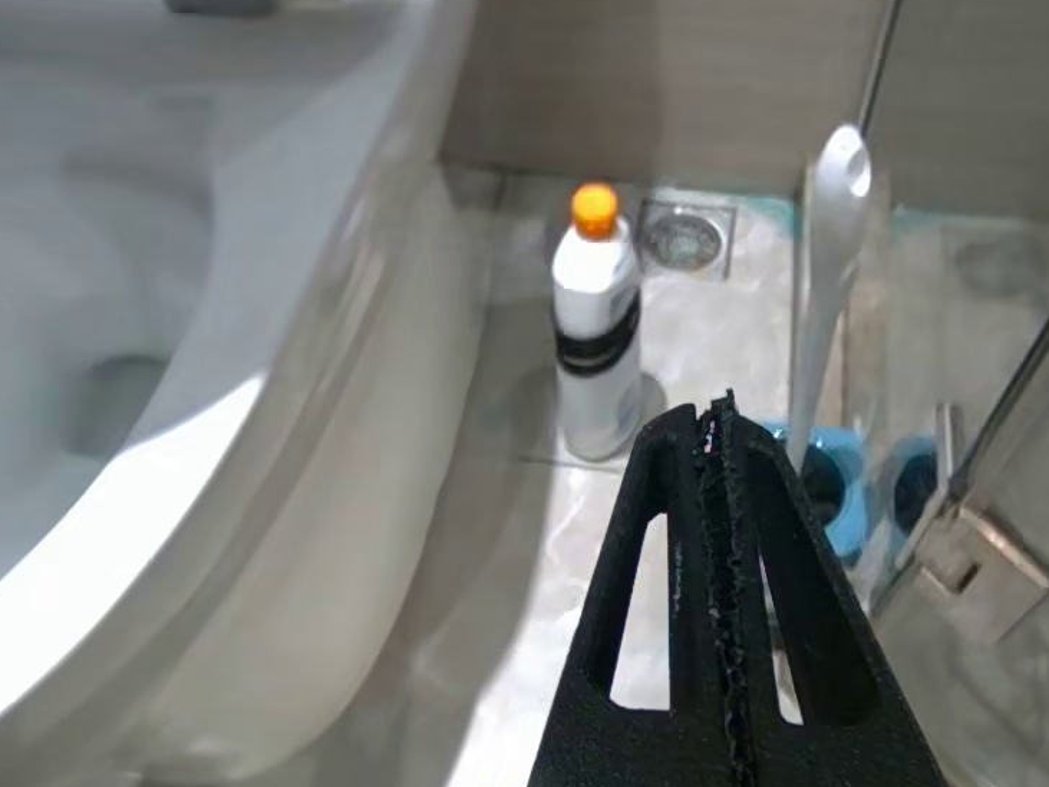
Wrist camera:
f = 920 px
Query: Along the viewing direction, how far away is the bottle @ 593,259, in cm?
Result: 64.2 cm
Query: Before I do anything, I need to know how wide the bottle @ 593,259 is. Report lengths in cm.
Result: 6.7 cm
